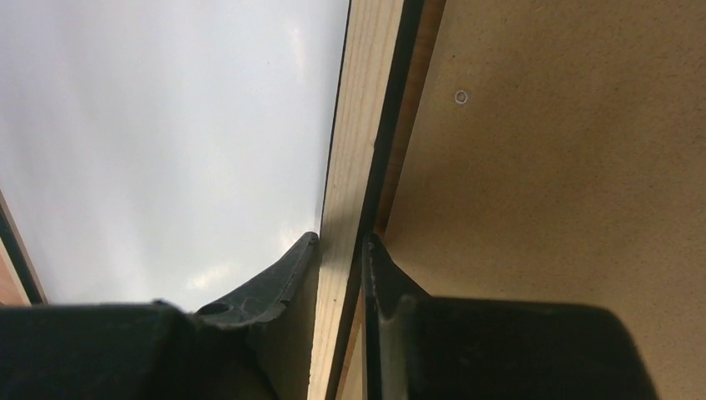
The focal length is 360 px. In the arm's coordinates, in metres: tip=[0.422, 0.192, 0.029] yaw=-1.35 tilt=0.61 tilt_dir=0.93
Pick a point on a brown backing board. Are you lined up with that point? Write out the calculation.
Brown backing board: pixel (550, 204)
Spot straight below the gripper: (335, 241)
Error right in the picture ≈ 0.074 m
Error up in the picture ≈ 0.028 m
Picture right, in the arm's axes = (cos(yaw), sin(yaw)) = (cos(-1.35), sin(-1.35)) = (0.219, -0.976)
Picture up, in the arm's axes = (-sin(yaw), cos(yaw)) = (0.976, 0.219)
Move = error right × picture right + error up × picture up = 0.074 × (0.219, -0.976) + 0.028 × (0.976, 0.219) = (0.044, -0.066) m
Goal = tip + move = (0.422, 0.192) + (0.044, -0.066) = (0.466, 0.126) m
Length of the move = √(0.044² + (-0.066)²) = 0.079 m
Lined up (within 0.02 m)? 0.079 ≥ 0.02, so no
